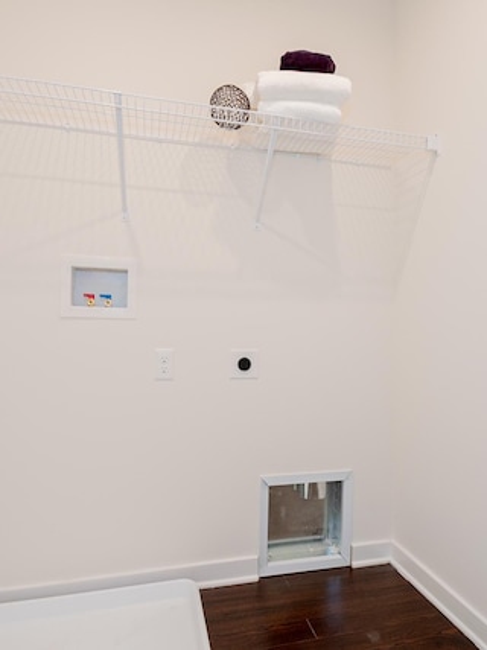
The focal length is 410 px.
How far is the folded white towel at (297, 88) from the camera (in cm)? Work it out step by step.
Edge pixels: (255, 84), (352, 89)
Actual size: about 35.8 cm
Size in the image = sqrt((352 - 255)^2 + (89 - 84)^2) = 97 px
Distance = focal length * actual size / size in the image = 410 * 35.8 / 97 = 151.3 cm
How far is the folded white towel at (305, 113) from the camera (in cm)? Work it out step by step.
Edge pixels: (257, 107), (342, 114)
Actual size: about 31.6 cm
Size in the image = sqrt((342 - 257)^2 + (114 - 107)^2) = 85 px
Distance = focal length * actual size / size in the image = 410 * 31.6 / 85 = 152.4 cm
